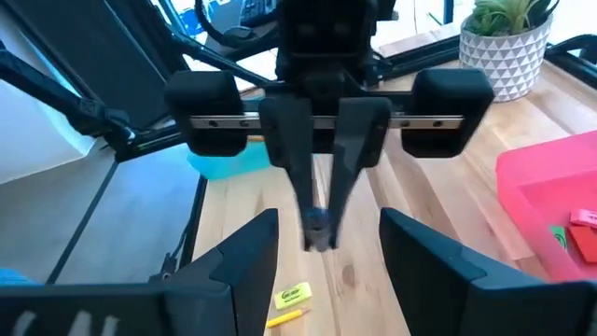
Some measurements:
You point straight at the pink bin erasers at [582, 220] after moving 32.3 centimetres to the right and 12.9 centimetres down.
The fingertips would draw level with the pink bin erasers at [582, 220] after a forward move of 22.1 centimetres.
